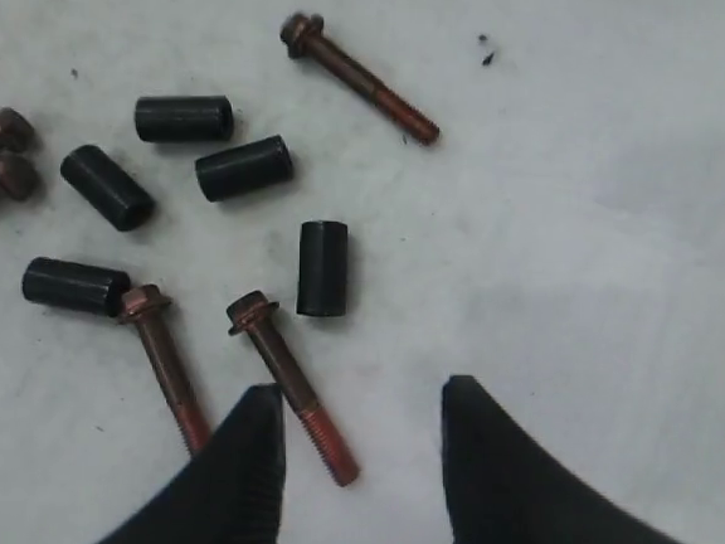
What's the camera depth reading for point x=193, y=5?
24.9 cm

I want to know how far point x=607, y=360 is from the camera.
21.7 cm

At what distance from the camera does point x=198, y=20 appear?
24.8 cm

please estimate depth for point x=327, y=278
21.7 cm

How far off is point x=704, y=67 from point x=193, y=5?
20.1 cm

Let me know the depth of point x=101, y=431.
22.7 cm

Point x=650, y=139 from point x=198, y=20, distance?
18.3 cm

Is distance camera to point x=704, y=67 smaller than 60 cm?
yes

